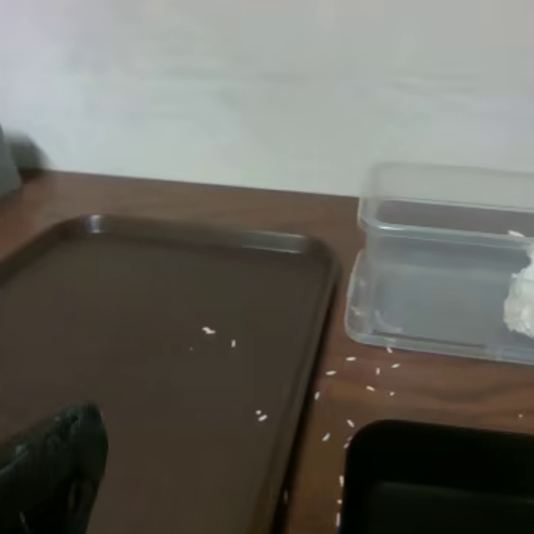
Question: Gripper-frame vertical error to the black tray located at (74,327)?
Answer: Down by 13 centimetres.

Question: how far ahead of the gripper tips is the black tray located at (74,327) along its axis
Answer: 25 centimetres.

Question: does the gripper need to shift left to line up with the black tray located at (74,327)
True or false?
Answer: True.

